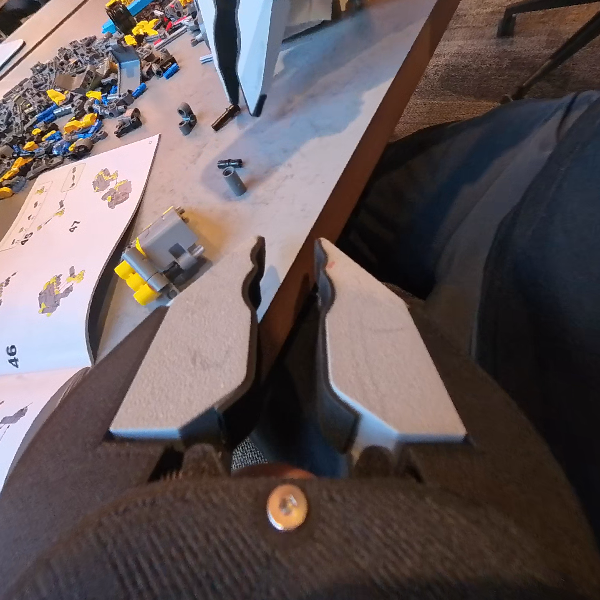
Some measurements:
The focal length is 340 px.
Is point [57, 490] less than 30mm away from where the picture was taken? no
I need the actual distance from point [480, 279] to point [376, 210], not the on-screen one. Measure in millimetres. 133mm
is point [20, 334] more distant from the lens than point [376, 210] no
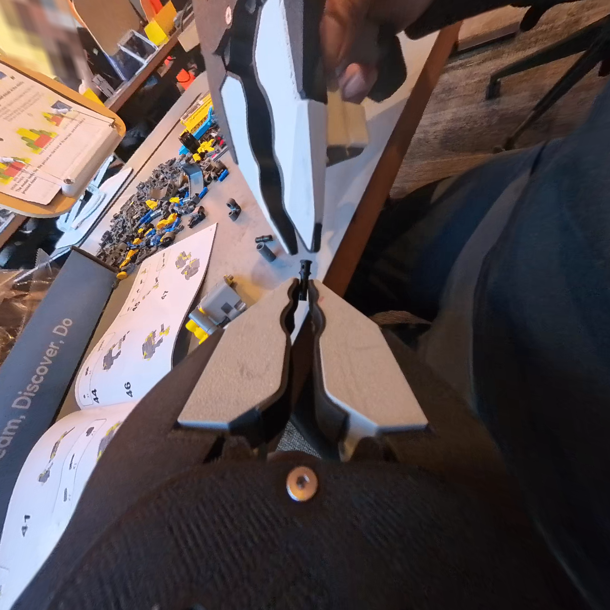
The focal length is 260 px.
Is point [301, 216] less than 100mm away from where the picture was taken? no
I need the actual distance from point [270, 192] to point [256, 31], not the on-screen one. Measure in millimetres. 65mm
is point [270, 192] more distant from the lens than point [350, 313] yes
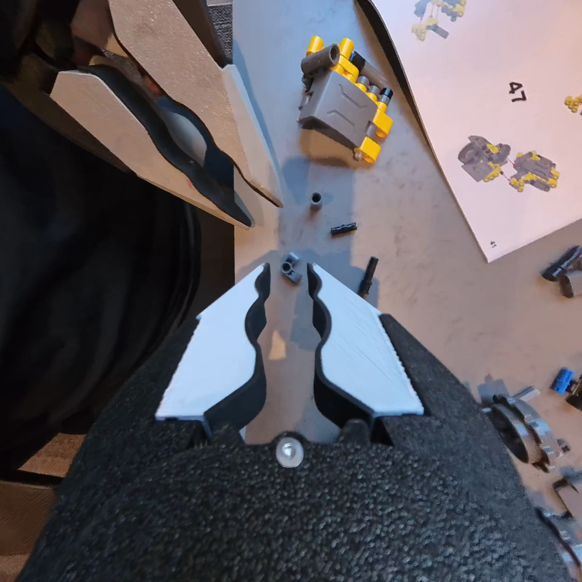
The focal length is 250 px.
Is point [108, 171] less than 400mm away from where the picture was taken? yes
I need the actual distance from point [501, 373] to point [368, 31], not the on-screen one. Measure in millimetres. 227mm
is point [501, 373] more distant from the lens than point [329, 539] yes
